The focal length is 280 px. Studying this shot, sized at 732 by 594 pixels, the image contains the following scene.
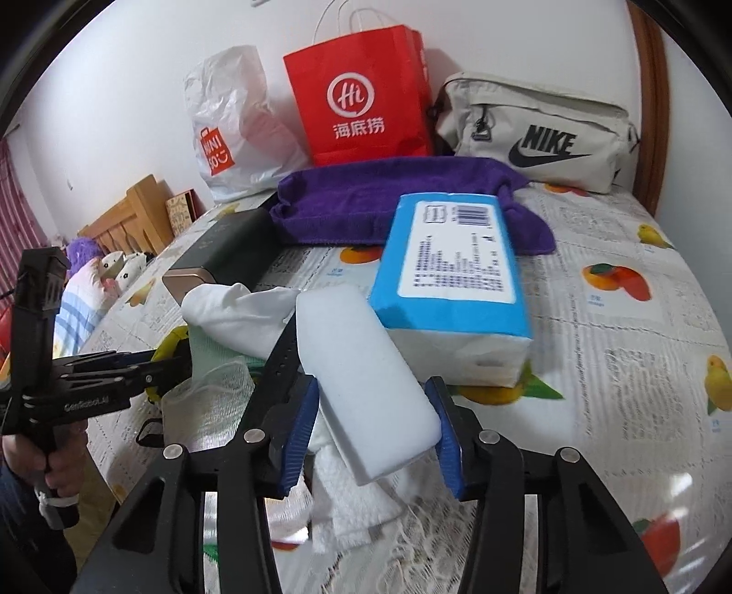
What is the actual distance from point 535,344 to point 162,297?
436 mm

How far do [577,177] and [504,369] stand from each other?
0.398 m

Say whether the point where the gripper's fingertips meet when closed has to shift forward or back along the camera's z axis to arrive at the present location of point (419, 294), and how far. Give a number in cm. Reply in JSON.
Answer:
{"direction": "forward", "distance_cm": 1.9}

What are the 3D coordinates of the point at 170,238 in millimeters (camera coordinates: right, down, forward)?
(-760, -271, 837)

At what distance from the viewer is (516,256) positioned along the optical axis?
24.6 cm

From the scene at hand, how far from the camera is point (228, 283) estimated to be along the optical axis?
242 millimetres

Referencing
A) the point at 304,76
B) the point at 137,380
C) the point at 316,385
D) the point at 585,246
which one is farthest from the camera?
the point at 304,76

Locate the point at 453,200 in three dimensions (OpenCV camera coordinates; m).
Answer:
(0.068, -0.092, 0.216)

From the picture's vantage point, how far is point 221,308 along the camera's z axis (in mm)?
170

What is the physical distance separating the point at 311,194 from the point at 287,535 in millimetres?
458

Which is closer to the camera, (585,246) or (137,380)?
(137,380)

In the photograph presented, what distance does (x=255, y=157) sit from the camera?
17.40 inches

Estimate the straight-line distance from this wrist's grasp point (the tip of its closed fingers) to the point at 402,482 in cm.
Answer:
5.9

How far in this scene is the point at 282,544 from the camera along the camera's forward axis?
107mm

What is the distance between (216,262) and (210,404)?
0.445 ft

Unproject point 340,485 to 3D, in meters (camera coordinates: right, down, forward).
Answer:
(-0.017, 0.096, 0.132)

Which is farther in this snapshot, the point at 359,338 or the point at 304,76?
the point at 304,76

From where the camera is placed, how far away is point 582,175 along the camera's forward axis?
0.320 meters

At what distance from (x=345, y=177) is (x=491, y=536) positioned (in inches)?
18.96

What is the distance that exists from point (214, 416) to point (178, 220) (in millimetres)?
970

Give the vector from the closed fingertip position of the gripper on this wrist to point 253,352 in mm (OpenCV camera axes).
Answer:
(-80, -9, 45)

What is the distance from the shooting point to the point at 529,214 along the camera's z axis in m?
0.237

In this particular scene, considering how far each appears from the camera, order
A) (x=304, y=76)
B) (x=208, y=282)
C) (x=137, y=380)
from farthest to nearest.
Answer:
(x=304, y=76), (x=208, y=282), (x=137, y=380)

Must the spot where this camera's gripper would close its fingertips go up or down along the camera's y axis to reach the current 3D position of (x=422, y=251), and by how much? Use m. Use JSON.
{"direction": "up", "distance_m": 0.074}

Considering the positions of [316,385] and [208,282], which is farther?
[208,282]

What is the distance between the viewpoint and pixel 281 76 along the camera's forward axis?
45.1 centimetres

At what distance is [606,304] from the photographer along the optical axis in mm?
181
